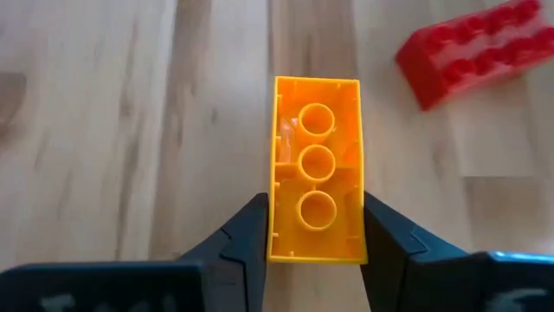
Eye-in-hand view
(1) Please report the distance between the lens and the orange-yellow block located at (316, 181).
[1] 21 mm
[2] 44 mm
[3] 91 mm
[4] 187 mm
Solution: [3]
(2) Estimate the camera's range to the spot at (301, 210).
[1] 92 mm
[2] 142 mm
Solution: [1]
(3) In the actual world, the spot at (301, 210) is how far from the orange-yellow block located at (316, 181)?
Solution: 11 mm
(4) Is the spot at (338, 91) further away from the camera than the spot at (383, 160)?
[1] Yes
[2] No
Solution: [2]
(5) Which one is closer to the lens, the spot at (483, 100) or the spot at (105, 149), in this image?
[1] the spot at (483, 100)
[2] the spot at (105, 149)
Solution: [2]
(6) Please estimate how far the spot at (469, 247) lies from the spot at (191, 123).
[1] 197 mm
[2] 292 mm
[3] 432 mm
[4] 133 mm
Solution: [4]
